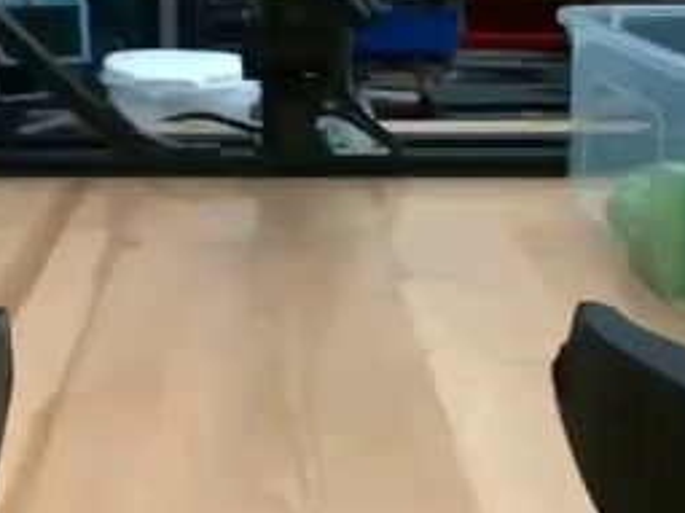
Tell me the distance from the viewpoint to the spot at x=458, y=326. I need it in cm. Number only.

51.2

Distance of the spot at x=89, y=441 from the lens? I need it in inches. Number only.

15.1

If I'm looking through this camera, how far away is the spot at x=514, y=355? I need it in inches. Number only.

19.2

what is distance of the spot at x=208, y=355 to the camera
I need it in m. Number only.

0.462

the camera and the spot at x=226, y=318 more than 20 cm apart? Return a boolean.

True

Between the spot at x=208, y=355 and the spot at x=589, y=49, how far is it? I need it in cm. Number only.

36.0

